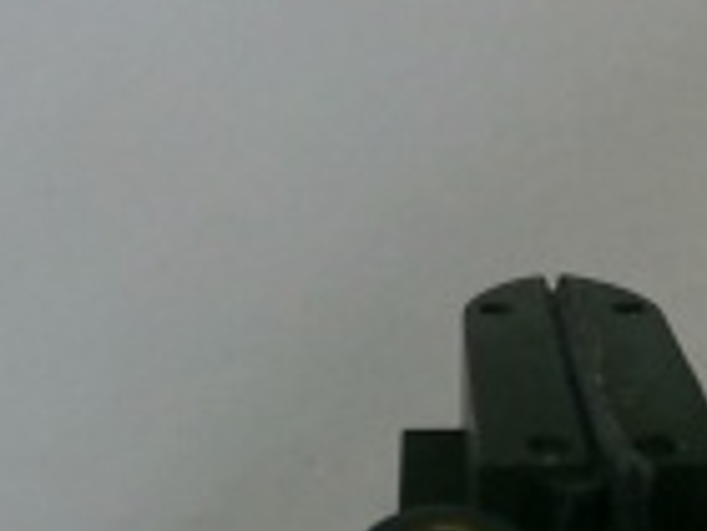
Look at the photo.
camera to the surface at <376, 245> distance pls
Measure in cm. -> 21.9cm
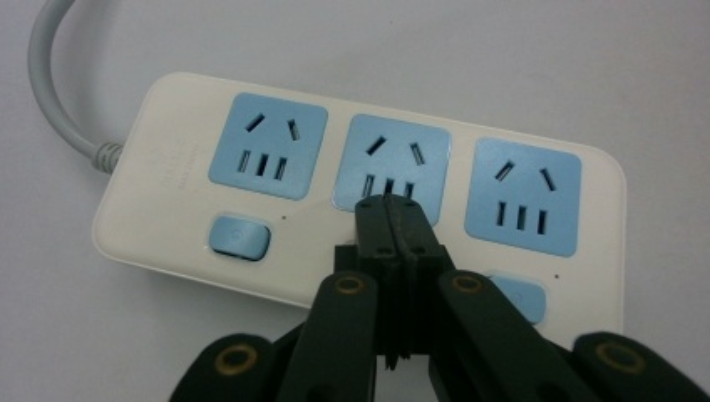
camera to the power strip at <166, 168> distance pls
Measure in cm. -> 12.2cm
